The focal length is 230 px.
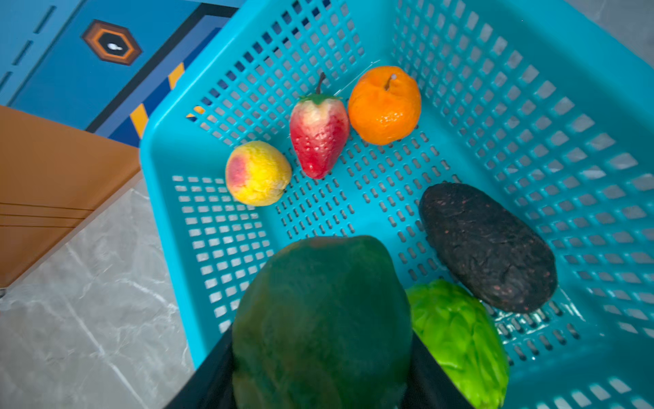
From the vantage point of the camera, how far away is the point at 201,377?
0.214ft

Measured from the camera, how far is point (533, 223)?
164 millimetres

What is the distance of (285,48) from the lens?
0.200 metres

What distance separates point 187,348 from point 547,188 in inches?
15.69

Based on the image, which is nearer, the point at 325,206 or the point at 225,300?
the point at 225,300

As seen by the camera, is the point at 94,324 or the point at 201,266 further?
the point at 94,324

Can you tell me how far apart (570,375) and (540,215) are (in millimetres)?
101

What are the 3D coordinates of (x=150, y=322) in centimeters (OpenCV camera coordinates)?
(-24.7, 16.4, 33.3)

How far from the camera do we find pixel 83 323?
400 mm

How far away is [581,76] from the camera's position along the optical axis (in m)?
0.095

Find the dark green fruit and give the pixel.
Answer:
[322, 311]

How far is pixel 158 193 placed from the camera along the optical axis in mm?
191

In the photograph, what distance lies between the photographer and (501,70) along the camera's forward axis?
0.415 feet

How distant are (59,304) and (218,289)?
0.509m

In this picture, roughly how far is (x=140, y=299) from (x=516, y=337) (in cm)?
45.9

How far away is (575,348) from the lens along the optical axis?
6.21 inches

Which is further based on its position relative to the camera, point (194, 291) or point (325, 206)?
point (325, 206)

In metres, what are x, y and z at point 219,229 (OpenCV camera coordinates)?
(-0.093, 0.025, 0.211)
